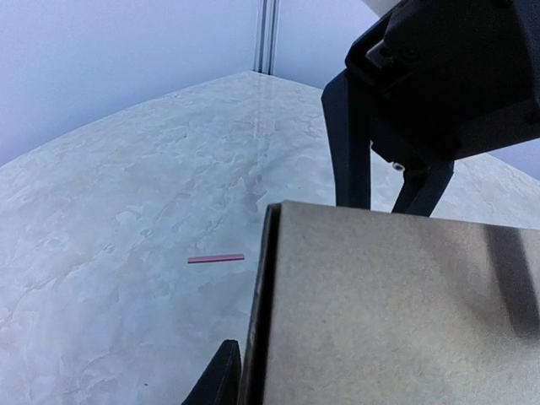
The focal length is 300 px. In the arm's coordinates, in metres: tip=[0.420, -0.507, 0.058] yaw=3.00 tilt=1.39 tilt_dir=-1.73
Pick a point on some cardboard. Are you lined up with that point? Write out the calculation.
Cardboard: at (377, 269)
Going straight down, the gripper lands at: (274, 350)
Error right in the picture ~ 0.019 m
Error up in the picture ~ -0.003 m
Picture right, in the arm's axes = (cos(yaw), sin(yaw)) = (cos(3.00), sin(3.00)) = (-0.990, 0.141)
Picture up, in the arm's axes = (-sin(yaw), cos(yaw)) = (-0.141, -0.990)
Move = error right * picture right + error up * picture up = 0.019 * (-0.990, 0.141) + (-0.003) * (-0.141, -0.990) = (-0.018, 0.006) m
Goal = tip + move = (0.420, -0.507) + (-0.018, 0.006) = (0.402, -0.501) m
Length of the move = sqrt((-0.018)**2 + 0.006**2) = 0.019 m
Lined up (within 0.02 m)? 0.019 < 0.02, so yes
